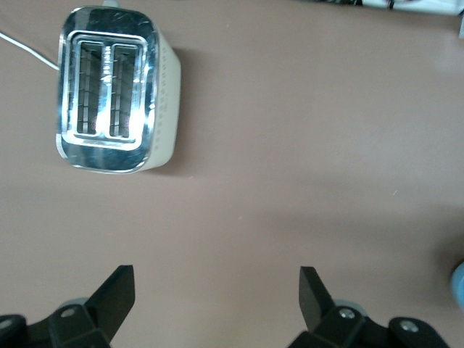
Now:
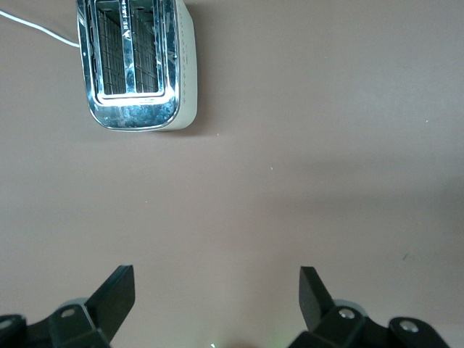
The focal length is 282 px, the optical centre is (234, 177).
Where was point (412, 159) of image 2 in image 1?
[379, 226]
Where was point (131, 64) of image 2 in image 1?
[107, 107]
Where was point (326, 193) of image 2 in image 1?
[292, 250]
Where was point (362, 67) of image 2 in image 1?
[340, 132]
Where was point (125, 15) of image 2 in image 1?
[107, 61]
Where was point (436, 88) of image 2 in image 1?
[408, 162]
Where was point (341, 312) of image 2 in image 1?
on the gripper
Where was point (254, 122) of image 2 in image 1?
[229, 170]
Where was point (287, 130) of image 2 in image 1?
[261, 183]
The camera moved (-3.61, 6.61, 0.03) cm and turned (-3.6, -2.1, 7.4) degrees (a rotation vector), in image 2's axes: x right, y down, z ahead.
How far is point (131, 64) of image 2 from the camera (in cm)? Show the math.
Match in image 1: (107, 107)
Lens distortion: small
Corrected for the turn = (107, 107) rotated by (3.6, 2.1, -7.4) degrees = (108, 106)
Disparity in y = 106 - 64 = 42 px
Pixels from centre = 106 - 177 = -71 px
Depth = (focal length * move down - pixels from centre * move ahead) / disparity = (282 * 6.61 - (-71) * 0.03) / 42 = (1864.02 - (-2.13)) / 42 = 1866.15 / 42 = 44.4 cm
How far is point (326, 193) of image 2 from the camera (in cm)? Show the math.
Match in image 1: (292, 250)
Lens distortion: small
Corrected for the turn = (292, 250) rotated by (3.6, 2.1, -7.4) degrees = (310, 223)
Disparity in y = 223 - 193 = 30 px
Pixels from centre = 223 - 177 = 46 px
Depth = (focal length * move down - pixels from centre * move ahead) / disparity = (282 * 6.61 - 46 * 0.03) / 30 = (1864.02 - 1.38) / 30 = 1862.64 / 30 = 62.1 cm
